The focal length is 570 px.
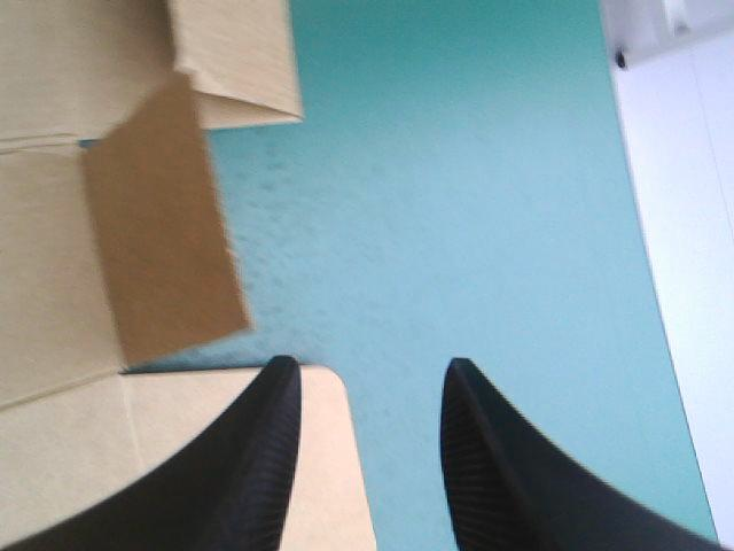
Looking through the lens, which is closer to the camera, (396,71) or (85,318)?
(85,318)

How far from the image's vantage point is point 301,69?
282 millimetres

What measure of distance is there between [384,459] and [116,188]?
19.4cm

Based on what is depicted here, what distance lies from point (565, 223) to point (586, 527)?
1.126 feet

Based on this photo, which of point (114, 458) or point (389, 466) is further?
point (389, 466)

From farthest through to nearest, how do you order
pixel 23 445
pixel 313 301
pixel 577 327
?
pixel 577 327, pixel 313 301, pixel 23 445

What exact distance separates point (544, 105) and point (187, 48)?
9.21 inches

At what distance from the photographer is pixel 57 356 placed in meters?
0.223

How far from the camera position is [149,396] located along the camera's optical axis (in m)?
0.239

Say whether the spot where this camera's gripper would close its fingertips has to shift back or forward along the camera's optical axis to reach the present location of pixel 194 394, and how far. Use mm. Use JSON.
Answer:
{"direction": "forward", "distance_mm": 126}

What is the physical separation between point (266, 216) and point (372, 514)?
16.7 centimetres

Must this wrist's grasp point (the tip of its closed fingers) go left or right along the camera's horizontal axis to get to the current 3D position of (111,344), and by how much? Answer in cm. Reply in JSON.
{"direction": "left", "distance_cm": 10.5}

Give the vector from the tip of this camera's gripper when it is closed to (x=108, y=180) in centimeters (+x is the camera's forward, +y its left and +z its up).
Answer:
(9.1, 9.8, 5.8)

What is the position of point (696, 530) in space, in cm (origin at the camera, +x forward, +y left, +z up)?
(45.3, -26.3, -22.4)

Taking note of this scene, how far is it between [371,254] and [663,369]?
281 mm

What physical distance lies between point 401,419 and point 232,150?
169mm

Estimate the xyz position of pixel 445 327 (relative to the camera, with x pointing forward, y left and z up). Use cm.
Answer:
(32.9, -4.6, -4.6)

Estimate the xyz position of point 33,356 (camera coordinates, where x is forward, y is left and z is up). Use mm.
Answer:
(219, 127, -41)

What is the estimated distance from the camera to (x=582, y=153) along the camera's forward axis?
39.6cm

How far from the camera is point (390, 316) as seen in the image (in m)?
0.308

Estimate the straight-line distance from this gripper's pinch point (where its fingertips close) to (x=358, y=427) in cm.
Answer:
18.4

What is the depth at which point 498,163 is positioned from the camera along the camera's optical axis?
1.159 ft

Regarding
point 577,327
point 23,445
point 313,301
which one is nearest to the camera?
point 23,445

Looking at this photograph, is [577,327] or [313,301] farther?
[577,327]

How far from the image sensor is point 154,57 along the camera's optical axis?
9.67 inches

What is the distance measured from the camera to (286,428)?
0.101m

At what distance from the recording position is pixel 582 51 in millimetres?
399
